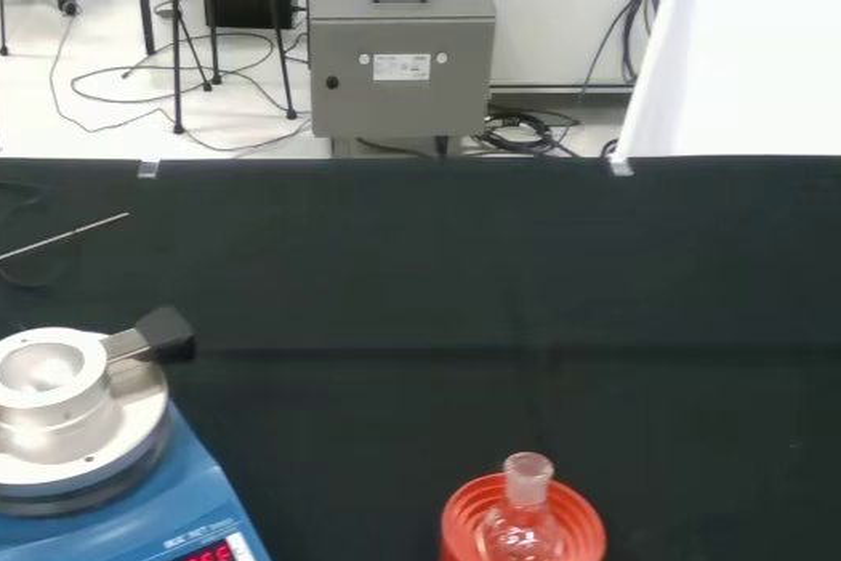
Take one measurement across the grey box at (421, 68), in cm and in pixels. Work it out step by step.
Real size ≈ 42.0 cm
Edge pixels: (311, 68), (489, 68)
Size in the image = 489 - 311 = 178 px
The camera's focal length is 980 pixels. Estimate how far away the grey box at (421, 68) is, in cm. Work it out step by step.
Depth = focal length * real size / size in the image = 980 * 42.0 / 178 = 231.2 cm
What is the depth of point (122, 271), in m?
0.881
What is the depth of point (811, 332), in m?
0.816
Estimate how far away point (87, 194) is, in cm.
98.6
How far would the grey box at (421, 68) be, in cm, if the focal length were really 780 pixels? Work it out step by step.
Depth = focal length * real size / size in the image = 780 * 42.0 / 178 = 184.0 cm
